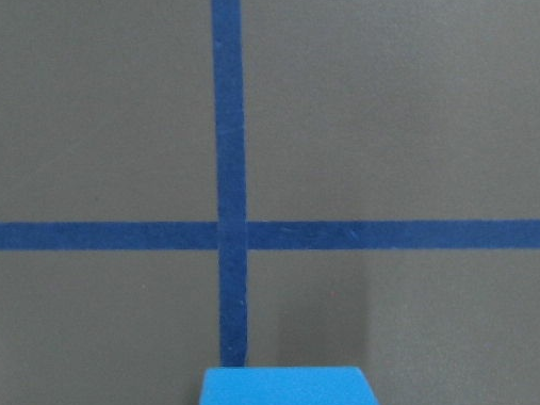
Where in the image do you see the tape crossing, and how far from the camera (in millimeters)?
(231,236), 172 millimeters

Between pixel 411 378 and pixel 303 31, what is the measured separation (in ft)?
0.416

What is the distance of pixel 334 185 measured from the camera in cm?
17.2

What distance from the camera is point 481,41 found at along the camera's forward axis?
0.170 metres

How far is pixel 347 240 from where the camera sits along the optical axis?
173 millimetres

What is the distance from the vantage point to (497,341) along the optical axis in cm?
17.5

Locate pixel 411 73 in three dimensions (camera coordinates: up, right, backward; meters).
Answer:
(0.044, 0.048, -0.170)

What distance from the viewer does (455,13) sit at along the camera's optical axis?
169mm

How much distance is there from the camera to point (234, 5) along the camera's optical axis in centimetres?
16.8

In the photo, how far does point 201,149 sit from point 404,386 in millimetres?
110

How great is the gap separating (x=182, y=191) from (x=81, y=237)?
0.131ft

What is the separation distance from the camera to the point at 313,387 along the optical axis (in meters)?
0.134

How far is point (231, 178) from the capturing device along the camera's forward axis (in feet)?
0.562

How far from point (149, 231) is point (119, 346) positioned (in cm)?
4.4

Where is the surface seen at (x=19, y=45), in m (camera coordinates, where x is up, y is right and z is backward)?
(0.055, -0.087, -0.168)
